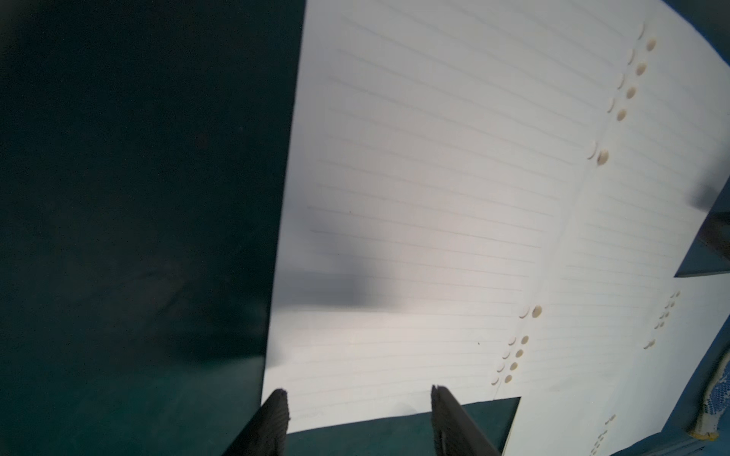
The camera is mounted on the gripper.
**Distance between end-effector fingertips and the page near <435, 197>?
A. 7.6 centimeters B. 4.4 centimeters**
A.

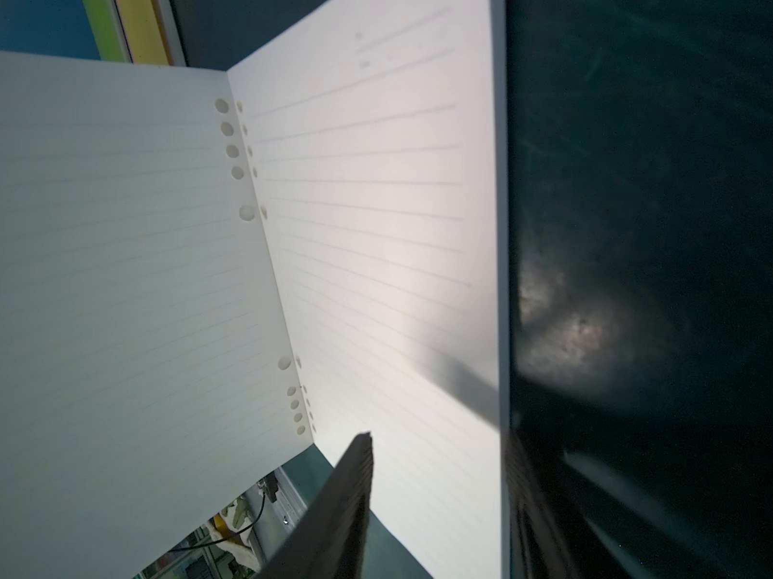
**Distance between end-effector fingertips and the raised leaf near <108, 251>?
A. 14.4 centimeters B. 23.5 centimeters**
A.

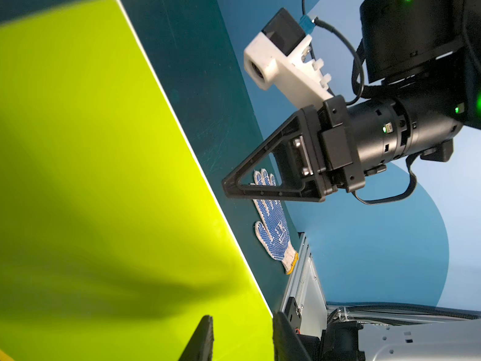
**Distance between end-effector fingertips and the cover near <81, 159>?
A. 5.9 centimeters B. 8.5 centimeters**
B.

